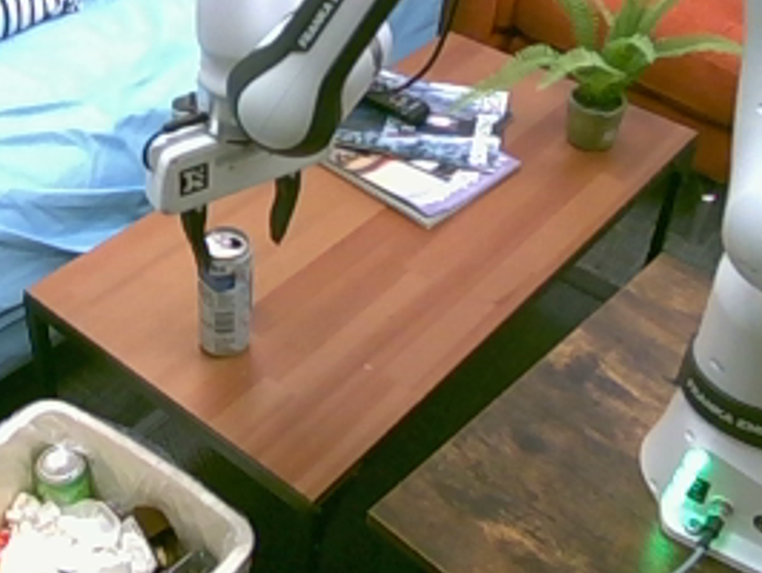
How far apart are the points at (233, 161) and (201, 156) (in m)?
0.041
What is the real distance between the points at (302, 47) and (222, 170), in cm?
24.6
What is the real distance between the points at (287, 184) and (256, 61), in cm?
27.7
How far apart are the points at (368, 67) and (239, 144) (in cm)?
17.1
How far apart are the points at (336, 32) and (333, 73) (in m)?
0.033
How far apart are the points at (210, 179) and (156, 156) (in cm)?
6.3
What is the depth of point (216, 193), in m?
1.108
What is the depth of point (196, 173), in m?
1.085
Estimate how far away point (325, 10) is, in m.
0.861
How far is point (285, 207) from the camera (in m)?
1.182
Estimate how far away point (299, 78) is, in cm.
89.3
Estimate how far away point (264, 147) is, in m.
0.934
